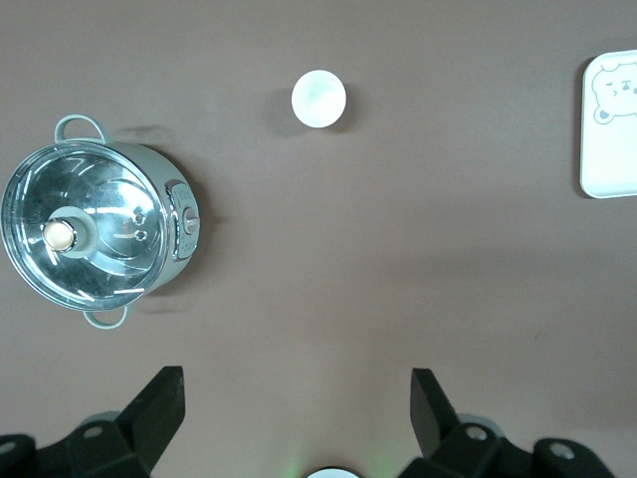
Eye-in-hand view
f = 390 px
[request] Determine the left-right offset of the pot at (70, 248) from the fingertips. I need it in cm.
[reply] 30.9 to the left
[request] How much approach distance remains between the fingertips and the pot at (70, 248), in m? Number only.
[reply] 0.324
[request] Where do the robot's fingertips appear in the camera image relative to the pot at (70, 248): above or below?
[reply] below
